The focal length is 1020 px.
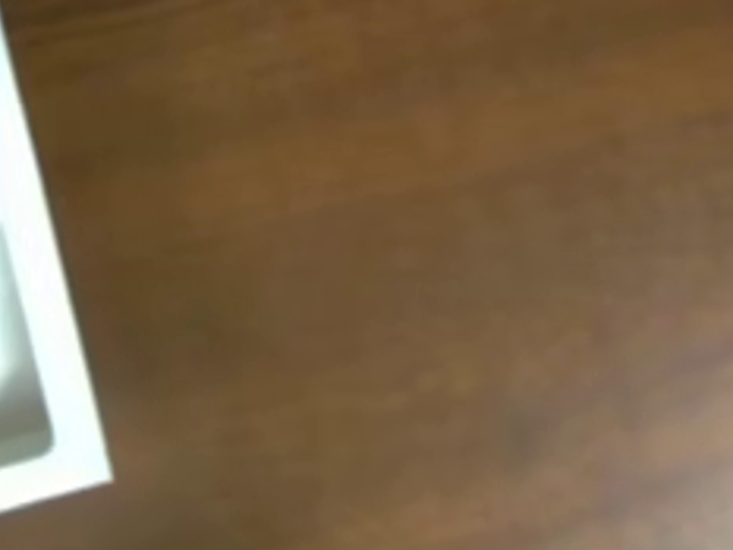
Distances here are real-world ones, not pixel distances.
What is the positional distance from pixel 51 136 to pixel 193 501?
6.51 inches

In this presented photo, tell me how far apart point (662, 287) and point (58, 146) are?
26.2cm

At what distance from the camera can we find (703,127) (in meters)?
0.428

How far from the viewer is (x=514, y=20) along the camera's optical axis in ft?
1.423

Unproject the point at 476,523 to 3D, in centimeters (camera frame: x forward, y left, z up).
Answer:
(41.9, -4.5, -10.2)

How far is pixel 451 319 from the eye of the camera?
42.6 cm

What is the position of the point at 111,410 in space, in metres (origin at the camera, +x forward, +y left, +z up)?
(0.427, 0.106, -0.056)

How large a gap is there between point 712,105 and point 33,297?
0.285 meters

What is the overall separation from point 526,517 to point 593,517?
0.089ft

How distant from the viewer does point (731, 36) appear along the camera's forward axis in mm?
430

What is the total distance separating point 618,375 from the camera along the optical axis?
42.2 centimetres

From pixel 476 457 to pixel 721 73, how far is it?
192mm

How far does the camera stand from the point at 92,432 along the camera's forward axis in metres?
0.373

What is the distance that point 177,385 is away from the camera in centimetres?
42.7

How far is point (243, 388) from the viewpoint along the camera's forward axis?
42.6cm

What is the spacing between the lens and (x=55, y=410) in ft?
1.225

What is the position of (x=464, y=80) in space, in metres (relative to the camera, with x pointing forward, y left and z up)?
(0.433, -0.042, 0.083)

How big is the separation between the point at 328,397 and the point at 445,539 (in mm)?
75
